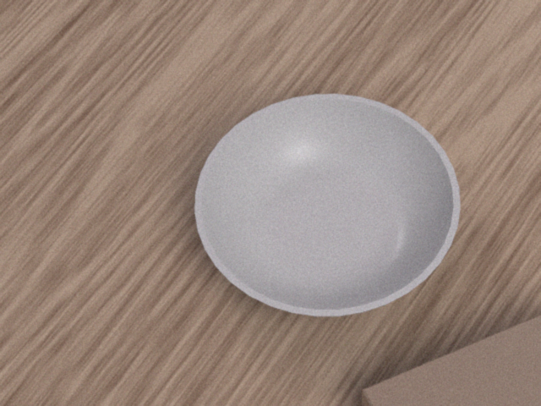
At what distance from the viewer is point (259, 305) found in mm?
654

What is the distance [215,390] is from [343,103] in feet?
0.476

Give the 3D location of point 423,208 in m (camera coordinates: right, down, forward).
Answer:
(0.068, 0.002, 0.664)

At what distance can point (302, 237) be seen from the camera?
2.191 feet

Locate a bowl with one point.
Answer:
(327,205)

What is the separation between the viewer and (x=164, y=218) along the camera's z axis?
0.682 m

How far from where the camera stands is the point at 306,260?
2.170 ft

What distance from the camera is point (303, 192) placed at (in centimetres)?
68.1

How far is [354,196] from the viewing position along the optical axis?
2.226 feet

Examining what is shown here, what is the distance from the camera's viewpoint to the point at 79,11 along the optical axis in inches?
29.64

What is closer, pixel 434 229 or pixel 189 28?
pixel 434 229

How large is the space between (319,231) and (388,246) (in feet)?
0.104

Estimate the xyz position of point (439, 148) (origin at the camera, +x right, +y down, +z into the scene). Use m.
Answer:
(0.075, -0.024, 0.661)

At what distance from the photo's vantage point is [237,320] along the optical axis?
0.651 m

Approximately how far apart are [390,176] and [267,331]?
0.307 feet

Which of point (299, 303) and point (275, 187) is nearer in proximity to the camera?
point (299, 303)

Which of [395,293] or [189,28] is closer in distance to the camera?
[395,293]

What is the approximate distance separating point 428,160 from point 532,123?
6.6cm
